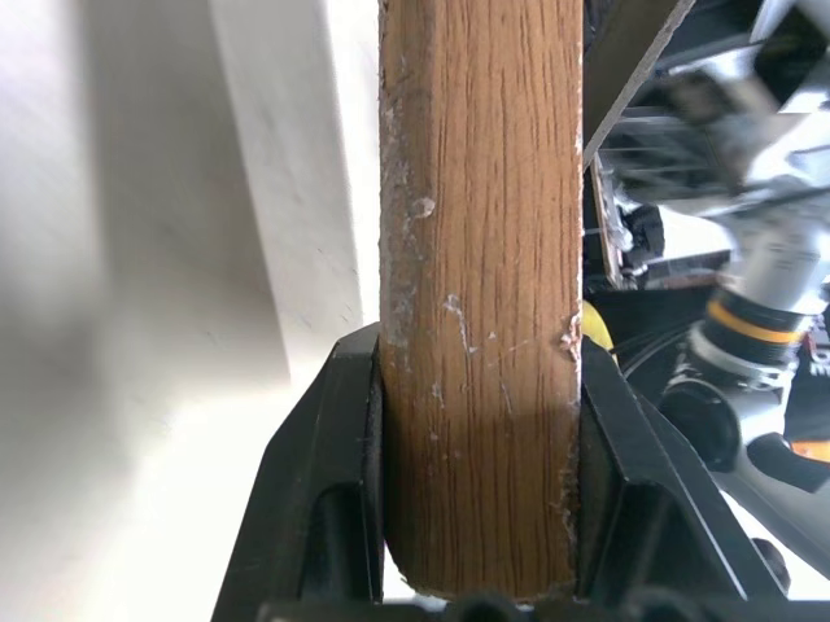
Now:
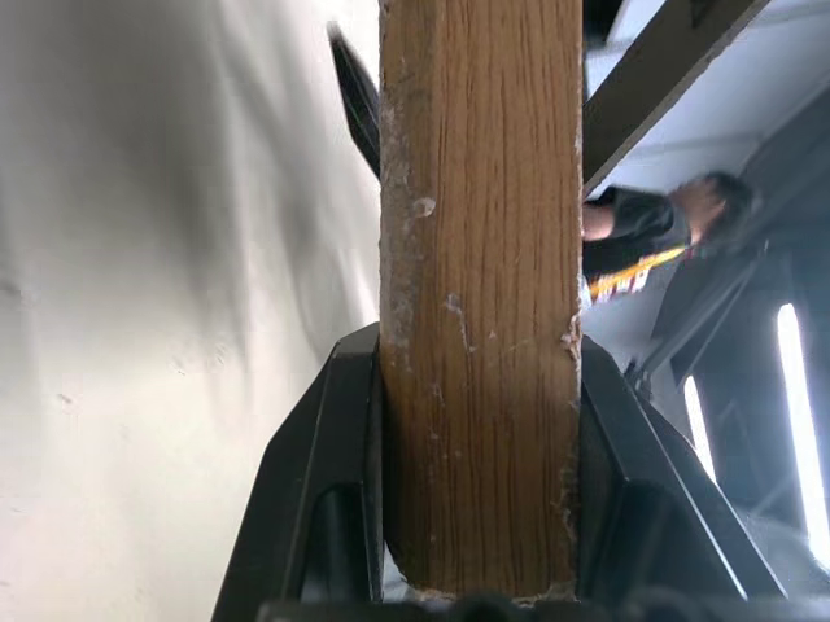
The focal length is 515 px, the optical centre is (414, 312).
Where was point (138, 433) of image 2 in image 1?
[280, 392]
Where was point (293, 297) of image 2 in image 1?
hidden
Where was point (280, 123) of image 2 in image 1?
hidden
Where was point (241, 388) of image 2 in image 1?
hidden
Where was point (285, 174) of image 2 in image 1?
hidden
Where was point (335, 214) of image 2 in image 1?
hidden
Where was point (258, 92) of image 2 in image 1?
hidden
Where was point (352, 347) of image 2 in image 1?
on the gripper
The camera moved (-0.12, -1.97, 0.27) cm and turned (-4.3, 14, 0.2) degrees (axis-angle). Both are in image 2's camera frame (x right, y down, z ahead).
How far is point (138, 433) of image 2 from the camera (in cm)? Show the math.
Match in image 1: (280, 392)
Lens distortion: small
Without the rotation = (280, 392) rotated by (4.3, -14, -0.2) degrees = (136, 359)
Parallax in y = 359 - 433 = -74 px
Pixels from centre = 359 - 312 = 47 px
Depth = (focal length * move down - pixels from centre * move ahead) / parallax = (515 * (-1.97) - 47 * 0.27) / (-74) = (-1014.55 - 12.69) / (-74) = -1027.24 / (-74) = 13.9 cm
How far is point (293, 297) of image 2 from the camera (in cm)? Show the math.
Match in image 1: hidden, so can't triangulate
Estimated depth ~ 24.8 cm
